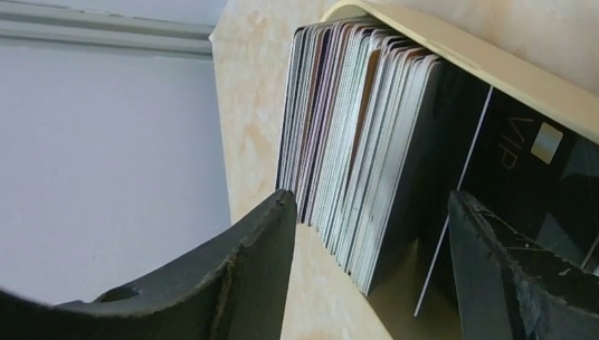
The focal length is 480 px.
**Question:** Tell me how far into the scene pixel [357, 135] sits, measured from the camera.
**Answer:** Approximately 16.4 cm.

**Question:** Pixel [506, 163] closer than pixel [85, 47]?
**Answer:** Yes

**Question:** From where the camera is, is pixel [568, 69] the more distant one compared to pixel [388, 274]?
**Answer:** No

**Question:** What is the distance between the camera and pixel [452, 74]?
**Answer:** Somewhere near 14.0 cm.

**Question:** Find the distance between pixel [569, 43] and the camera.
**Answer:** About 14.2 cm.

